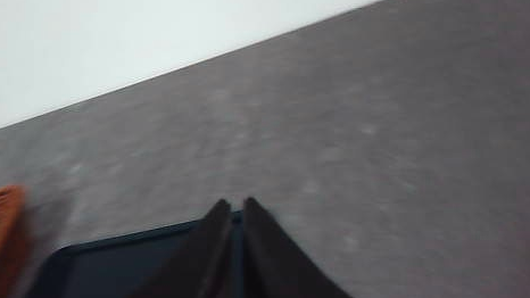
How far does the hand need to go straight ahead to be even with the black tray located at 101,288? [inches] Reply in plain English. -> 11.4 in from the fingertips.
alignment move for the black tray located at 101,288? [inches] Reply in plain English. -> 5.0 in left and 11.1 in down, roughly.
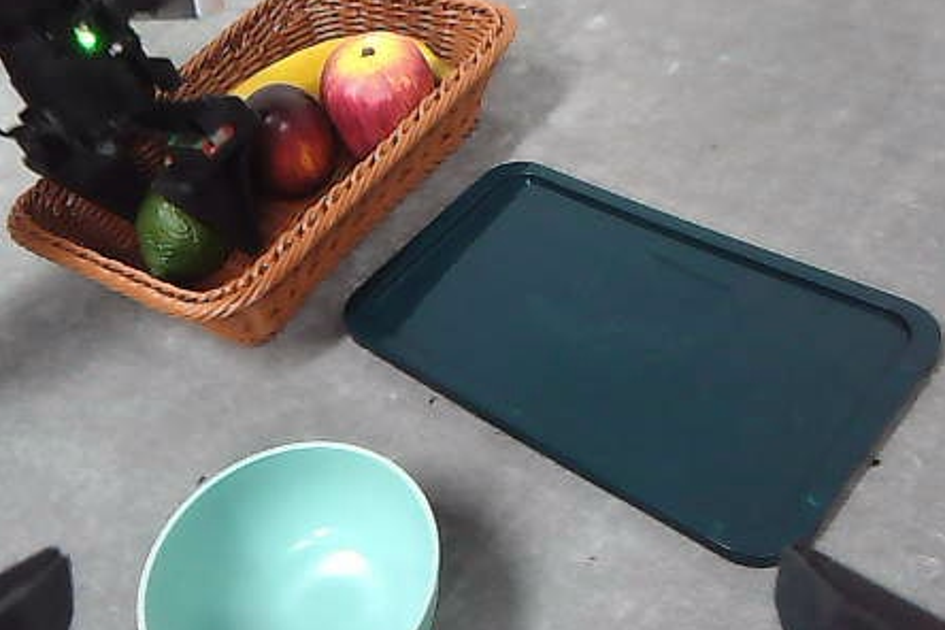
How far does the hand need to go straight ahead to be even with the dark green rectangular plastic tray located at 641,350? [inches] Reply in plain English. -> 13.4 in from the fingertips.
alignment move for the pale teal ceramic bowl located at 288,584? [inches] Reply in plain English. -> 2.4 in left and 7.1 in down, roughly.
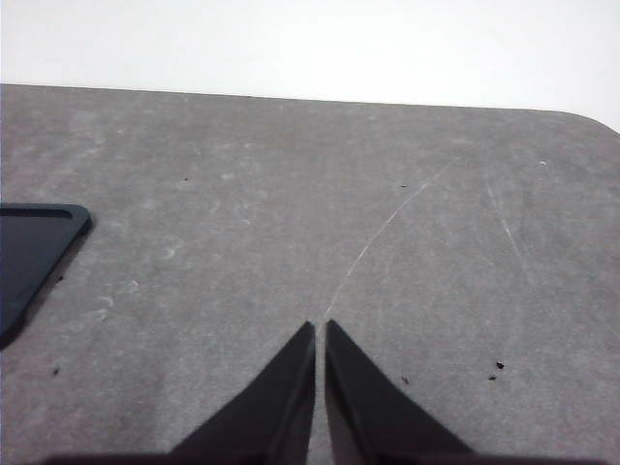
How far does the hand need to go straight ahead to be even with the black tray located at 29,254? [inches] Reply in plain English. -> 7.5 in from the fingertips.
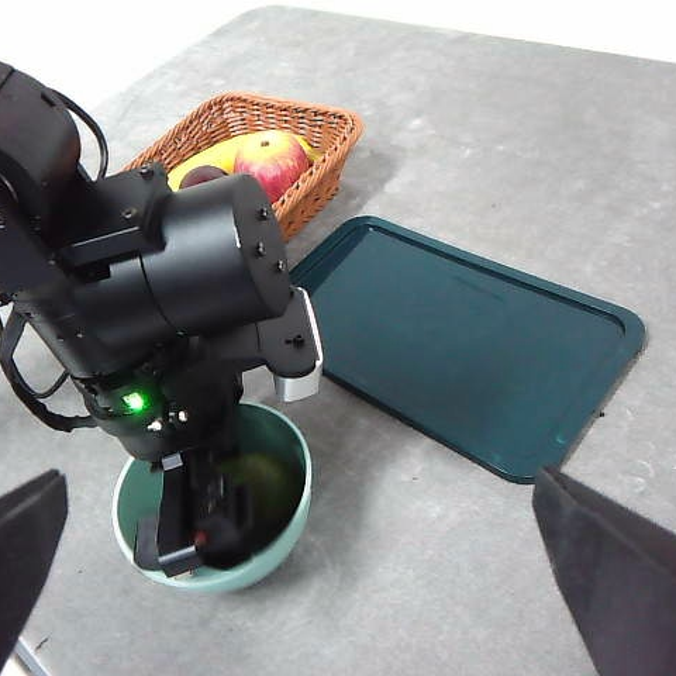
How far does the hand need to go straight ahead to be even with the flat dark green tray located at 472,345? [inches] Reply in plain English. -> 13.0 in from the fingertips.
